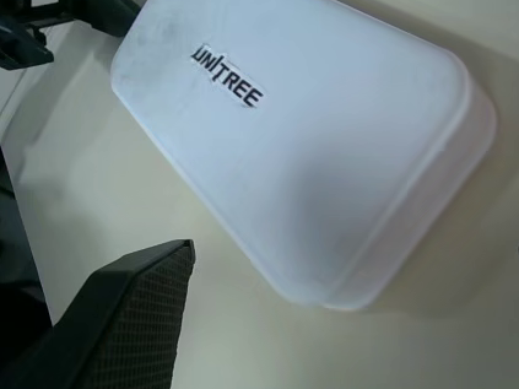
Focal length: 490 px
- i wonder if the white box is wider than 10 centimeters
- no
